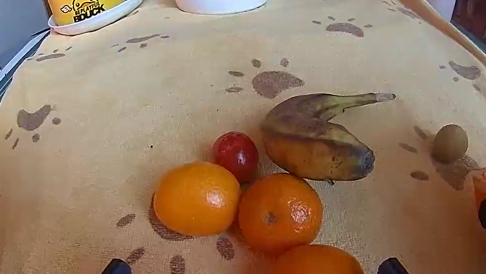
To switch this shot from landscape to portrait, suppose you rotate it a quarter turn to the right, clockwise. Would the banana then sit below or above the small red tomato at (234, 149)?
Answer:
Below
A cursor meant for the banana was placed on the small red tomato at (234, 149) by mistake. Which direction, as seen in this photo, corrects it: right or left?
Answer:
Right
